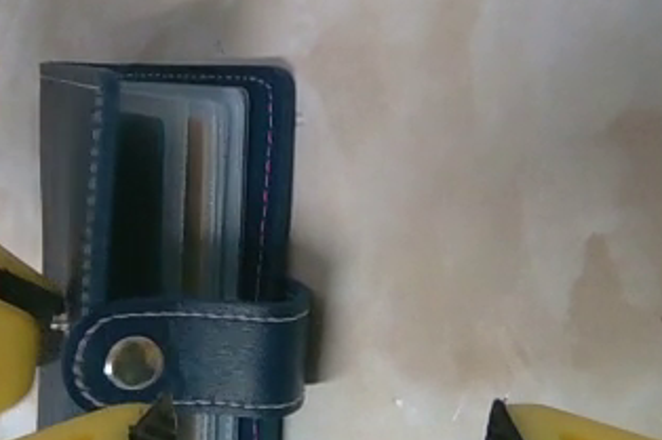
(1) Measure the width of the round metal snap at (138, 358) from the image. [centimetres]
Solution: 1.0 cm
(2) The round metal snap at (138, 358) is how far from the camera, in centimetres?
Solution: 14.8 cm
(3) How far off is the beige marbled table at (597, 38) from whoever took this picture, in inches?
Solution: 4.7 in
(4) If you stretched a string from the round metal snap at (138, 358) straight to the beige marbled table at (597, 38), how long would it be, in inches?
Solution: 3.7 in
